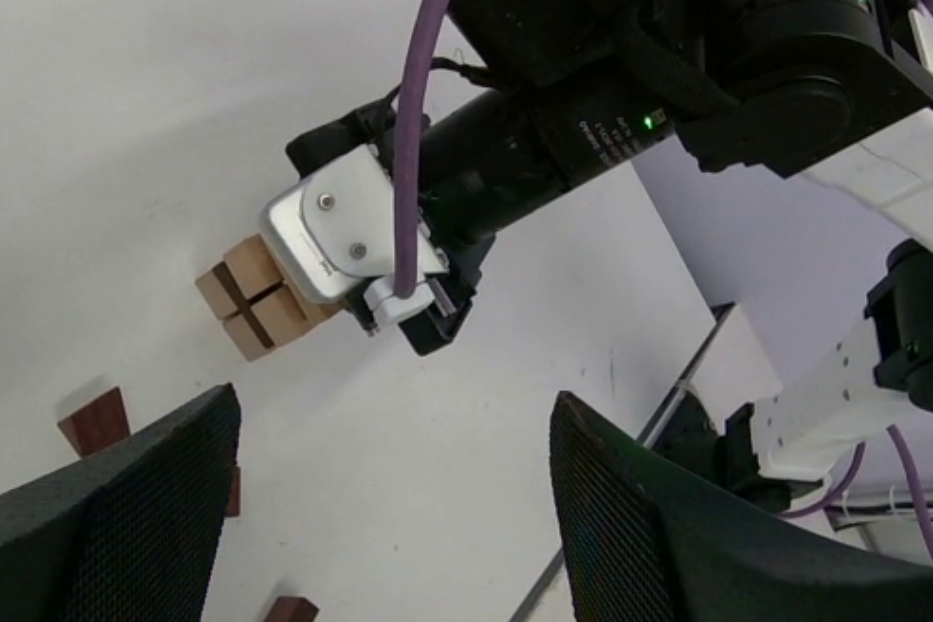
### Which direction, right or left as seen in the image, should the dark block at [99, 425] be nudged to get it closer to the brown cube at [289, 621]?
Right

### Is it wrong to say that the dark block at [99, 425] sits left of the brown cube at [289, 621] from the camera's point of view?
No

